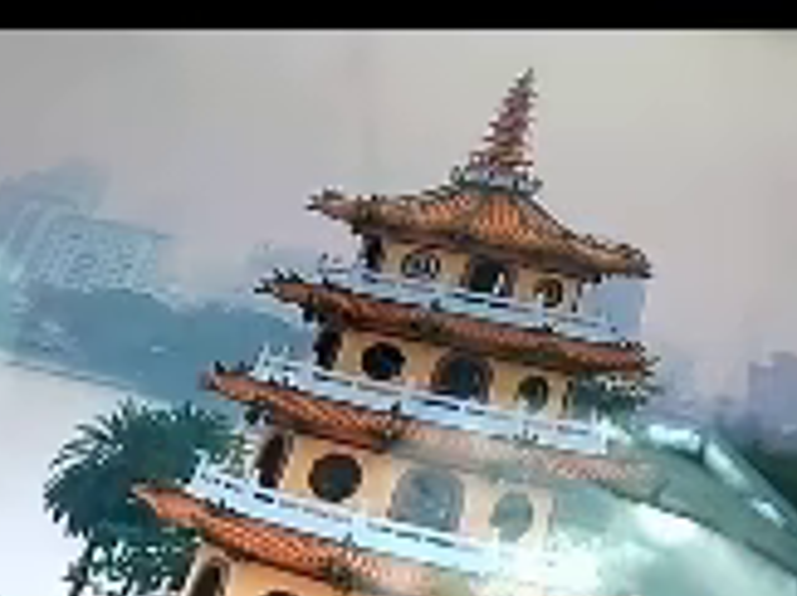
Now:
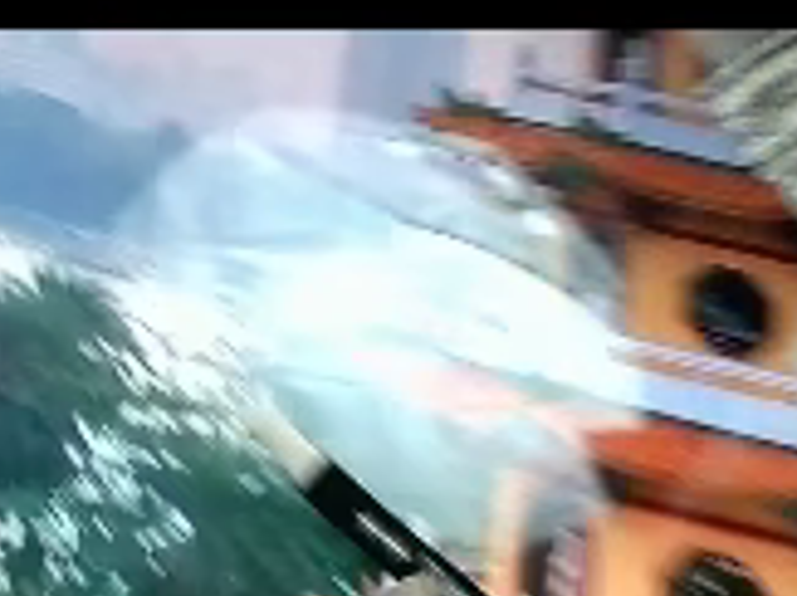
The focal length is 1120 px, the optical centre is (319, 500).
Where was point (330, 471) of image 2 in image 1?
out of view
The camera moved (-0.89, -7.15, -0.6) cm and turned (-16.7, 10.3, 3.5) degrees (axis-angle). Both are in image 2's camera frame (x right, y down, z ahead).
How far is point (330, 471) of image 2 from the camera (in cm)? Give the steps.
In image 1: out of view, so can't triangulate
Estimated depth: about 47.7 cm
